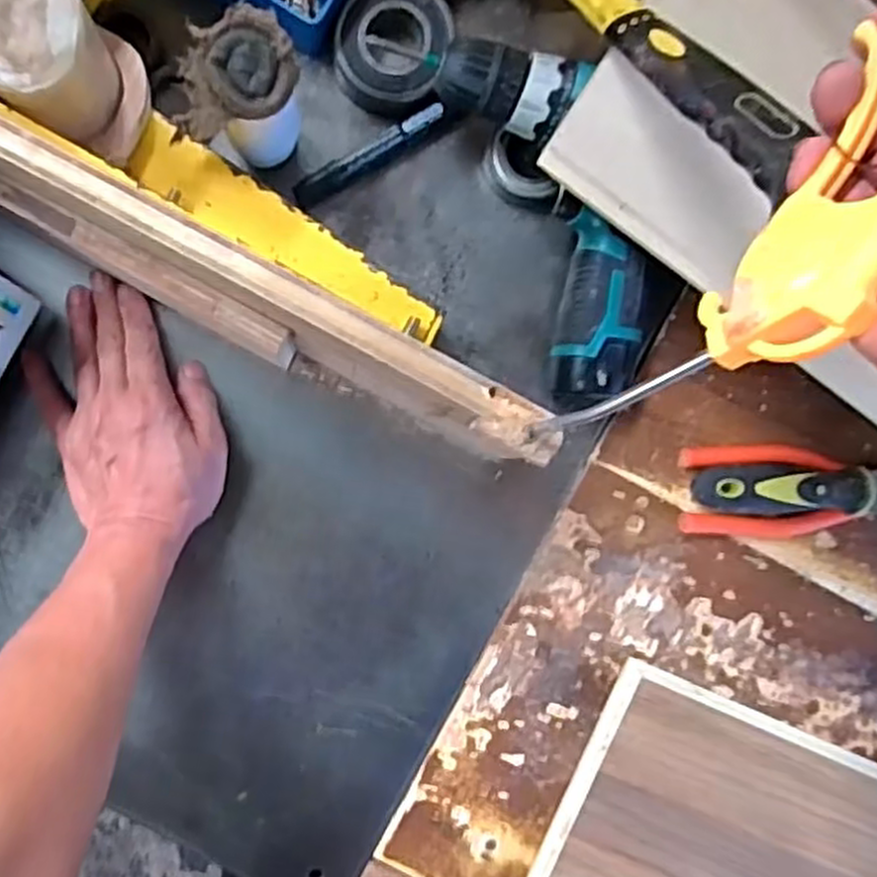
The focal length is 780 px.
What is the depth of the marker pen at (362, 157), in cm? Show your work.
Edge pixels: (293, 200), (445, 111)
Real size across the line of sight ≈ 11.6 cm
Apparent size = sqrt((445 - 293)^2 + (200 - 111)^2) = 176 px
Depth = focal length * real size / apparent size = 780 * 11.6 / 176 = 51.4 cm
